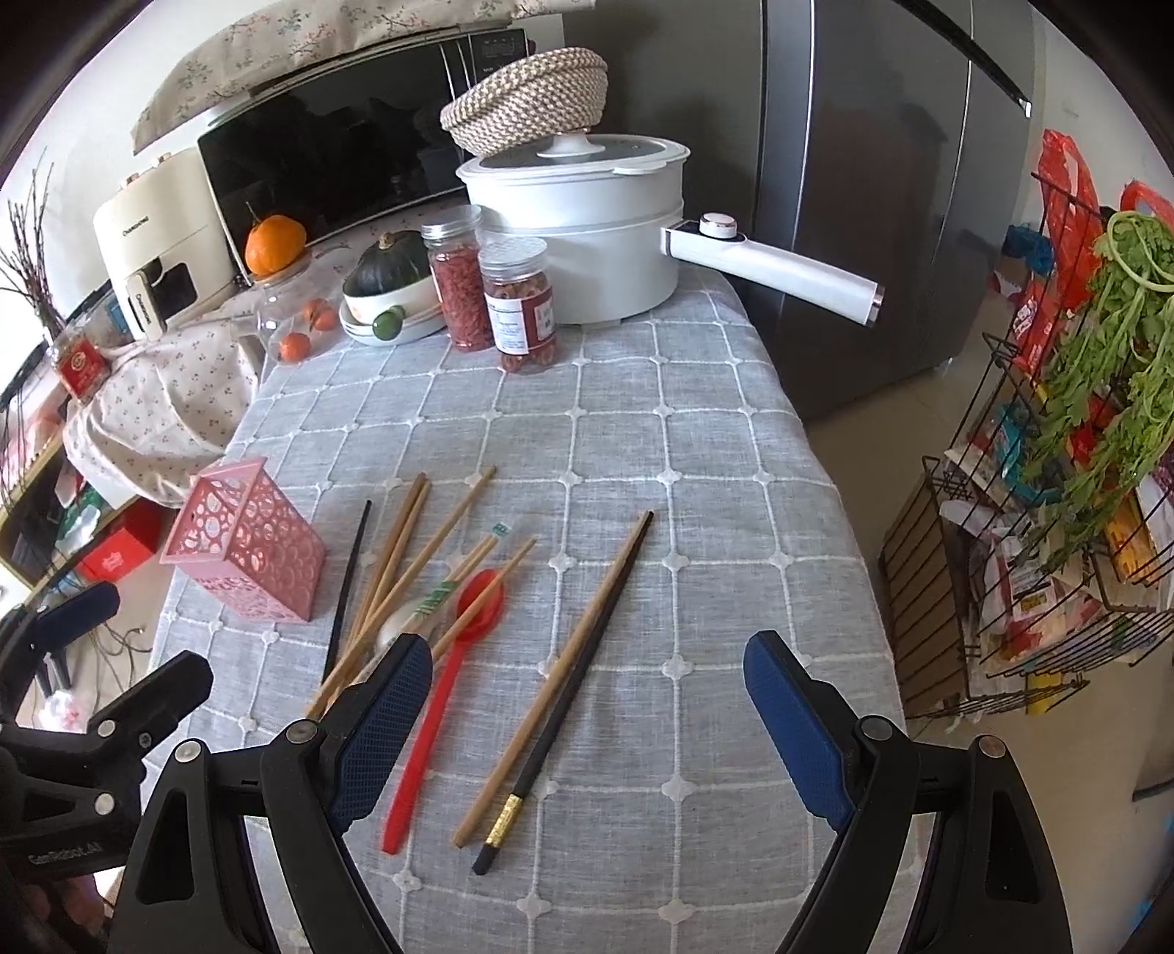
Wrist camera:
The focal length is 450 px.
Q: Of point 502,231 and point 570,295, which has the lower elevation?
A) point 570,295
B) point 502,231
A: A
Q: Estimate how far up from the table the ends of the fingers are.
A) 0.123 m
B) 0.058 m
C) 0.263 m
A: A
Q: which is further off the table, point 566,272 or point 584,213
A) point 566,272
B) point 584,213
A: B
